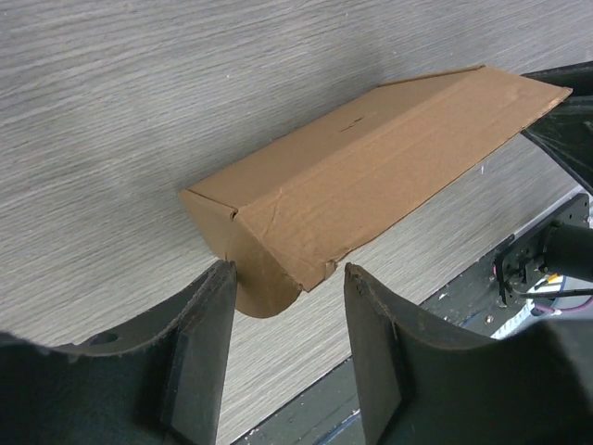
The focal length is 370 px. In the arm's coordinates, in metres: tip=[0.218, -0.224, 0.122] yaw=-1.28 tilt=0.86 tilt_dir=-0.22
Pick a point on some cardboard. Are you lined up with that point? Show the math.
Cardboard: pixel (284, 212)
Going straight down, the gripper lands at: (289, 269)
Error right in the picture ≈ 0.002 m
Error up in the picture ≈ 0.022 m
Picture right, in the arm's axes = (cos(yaw), sin(yaw)) = (cos(-1.28), sin(-1.28)) = (0.287, -0.958)
Picture up, in the arm's axes = (-sin(yaw), cos(yaw)) = (0.958, 0.287)
Move = error right * picture right + error up * picture up = 0.002 * (0.287, -0.958) + 0.022 * (0.958, 0.287) = (0.022, 0.004) m
Target = tip + move = (0.218, -0.224) + (0.022, 0.004) = (0.240, -0.220) m
Length of the move = sqrt(0.022^2 + 0.004^2) = 0.022 m
Lined up (within 0.02 m)? 0.022 >= 0.02, so no
